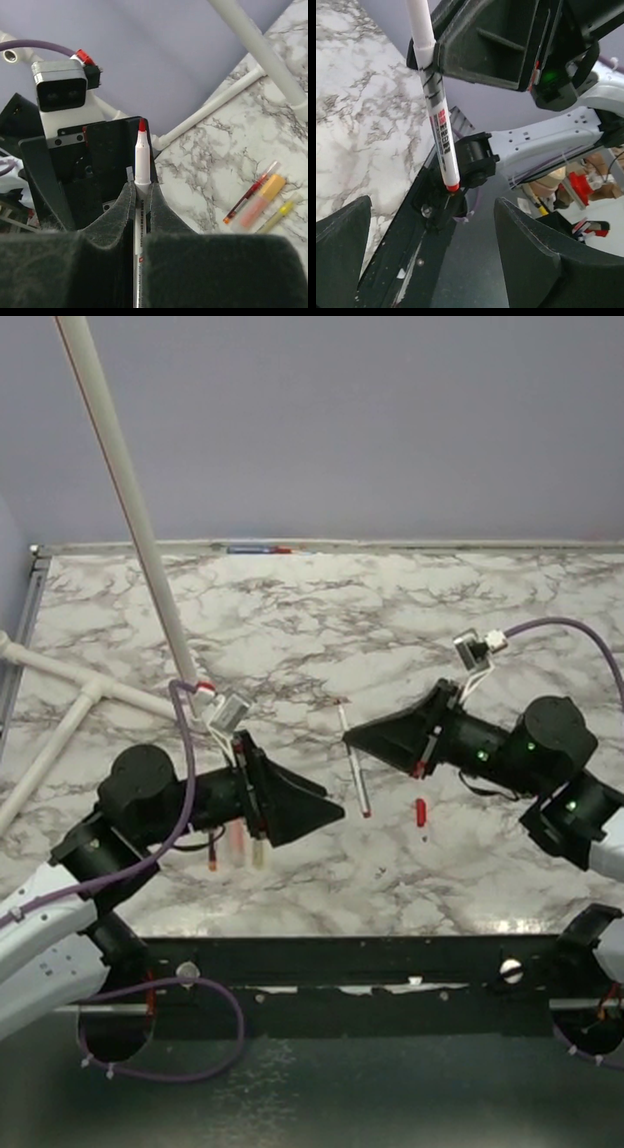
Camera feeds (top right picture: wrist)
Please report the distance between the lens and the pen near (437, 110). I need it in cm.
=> roughly 13.3 cm
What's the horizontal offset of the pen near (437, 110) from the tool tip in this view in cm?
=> 0.3 cm to the right
